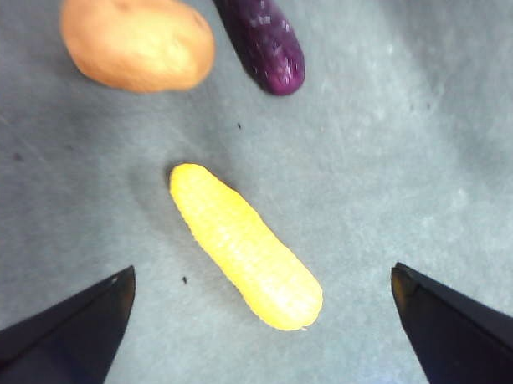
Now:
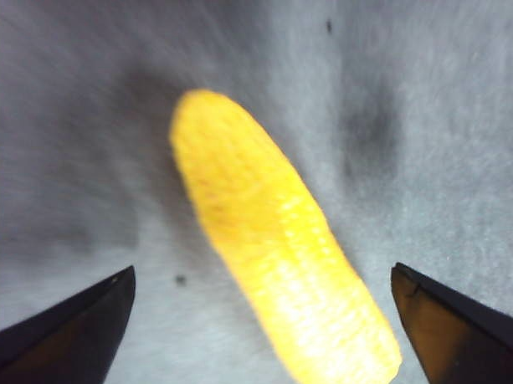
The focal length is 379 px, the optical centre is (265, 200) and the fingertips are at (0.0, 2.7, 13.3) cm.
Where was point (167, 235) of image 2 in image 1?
[172, 252]
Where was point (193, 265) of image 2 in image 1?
[190, 269]
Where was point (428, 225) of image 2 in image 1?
[324, 225]
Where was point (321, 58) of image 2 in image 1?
[239, 142]
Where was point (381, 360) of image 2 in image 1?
[310, 291]
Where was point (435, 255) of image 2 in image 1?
[334, 243]
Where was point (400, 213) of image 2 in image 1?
[305, 221]
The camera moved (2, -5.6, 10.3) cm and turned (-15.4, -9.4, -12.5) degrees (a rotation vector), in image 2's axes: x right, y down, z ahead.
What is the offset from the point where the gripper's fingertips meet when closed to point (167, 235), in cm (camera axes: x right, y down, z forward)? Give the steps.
In image 1: (172, 252)
Lens distortion: small
Without the rotation = (172, 252) rotated by (15.4, 9.4, 12.5) degrees = (238, 136)
Disparity in y = 136 - 235 = -99 px
Pixels from centre = 136 - 200 = -64 px
Depth = (focal length * move down - pixels from centre * move ahead) / disparity = (379 * (-5.6) - (-64) * 10.3) / (-99) = (-2122.4 - (-659.2)) / (-99) = -1463.2 / (-99) = 14.8 cm
Right of the camera = (x - centre x) * depth / focal length = (167 - 265) * 14.8 / 379 = -3.8 cm
Down from the camera = (y - centre y) * depth / focal length = (235 - 200) * 14.8 / 379 = 1.4 cm
Offset = (right, down, depth) - fingertips = (-3.8, 1.4, 14.8) - (0.0, 2.7, 13.3) = (-3.8, -1.3, 1.5) cm
Between the fingers? no
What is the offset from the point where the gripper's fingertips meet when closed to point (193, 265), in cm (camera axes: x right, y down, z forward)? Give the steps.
In image 1: (190, 269)
Lens distortion: small
Without the rotation = (190, 269) rotated by (15.4, 9.4, 12.5) degrees = (252, 156)
Disparity in y = 156 - 265 = -109 px
Pixels from centre = 156 - 200 = -44 px
Depth = (focal length * move down - pixels from centre * move ahead) / disparity = (379 * (-5.6) - (-44) * 10.3) / (-109) = (-2122.4 - (-453.2)) / (-109) = -1669.2 / (-109) = 15.3 cm
Right of the camera = (x - centre x) * depth / focal length = (193 - 265) * 15.3 / 379 = -2.9 cm
Down from the camera = (y - centre y) * depth / focal length = (265 - 200) * 15.3 / 379 = 2.6 cm
Offset = (right, down, depth) - fingertips = (-2.9, 2.6, 15.3) - (0.0, 2.7, 13.3) = (-2.9, -0.1, 2.0) cm
Between the fingers? no
